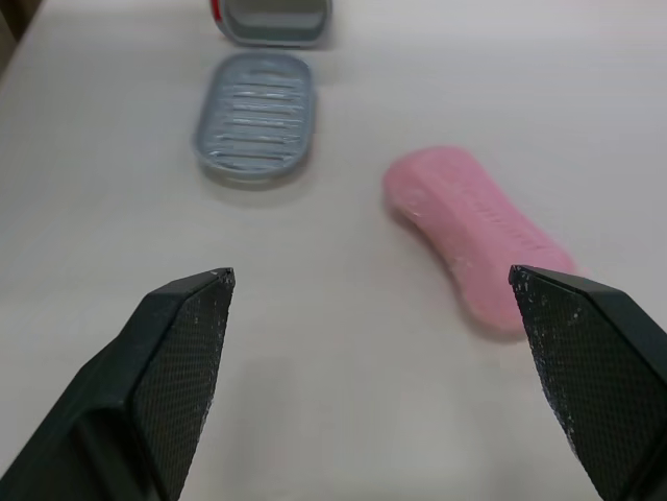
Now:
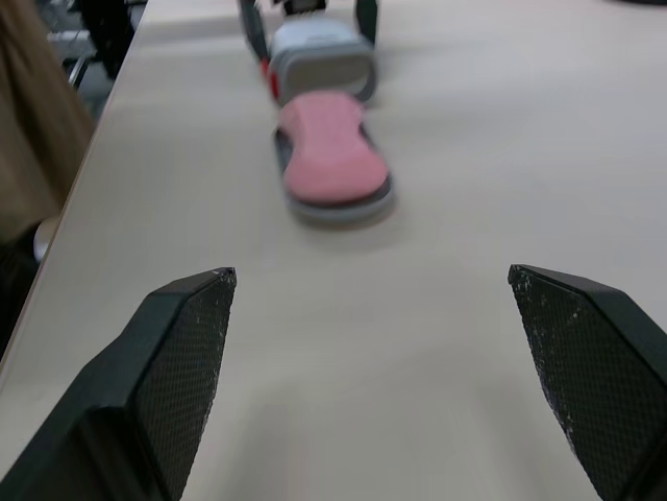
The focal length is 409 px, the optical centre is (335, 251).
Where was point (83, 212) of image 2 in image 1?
[6, 127]
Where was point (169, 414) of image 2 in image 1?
on the gripper
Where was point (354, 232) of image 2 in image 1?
[265, 191]
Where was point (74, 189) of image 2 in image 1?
[2, 97]
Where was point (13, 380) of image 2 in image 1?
out of view
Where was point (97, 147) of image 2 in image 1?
[36, 51]
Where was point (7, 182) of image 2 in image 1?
out of view
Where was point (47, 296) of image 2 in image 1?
out of view
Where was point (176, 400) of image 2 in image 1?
on the gripper
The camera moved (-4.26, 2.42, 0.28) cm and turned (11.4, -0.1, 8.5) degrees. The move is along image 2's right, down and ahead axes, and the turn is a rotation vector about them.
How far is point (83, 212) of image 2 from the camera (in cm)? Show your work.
Match in image 1: (6, 127)
Lens distortion: small
Without the rotation = (6, 127) rotated by (-11.4, 0.1, -8.5) degrees = (8, 259)
Disparity in x = 8 − 83 = -75 px
Pixels from centre = 8 − 335 = -327 px
Depth = (focal length × move right − pixels from centre × move ahead) / disparity = (409 × (-4.26) − (-327) × 0.28) / (-75) = (-1742.34 − (-91.56)) / (-75) = -1650.78 / (-75) = 22.0 cm
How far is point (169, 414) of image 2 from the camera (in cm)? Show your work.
Match in image 1: it moves with the camera, so can't triangulate
Depth by eye ≈ 6.4 cm
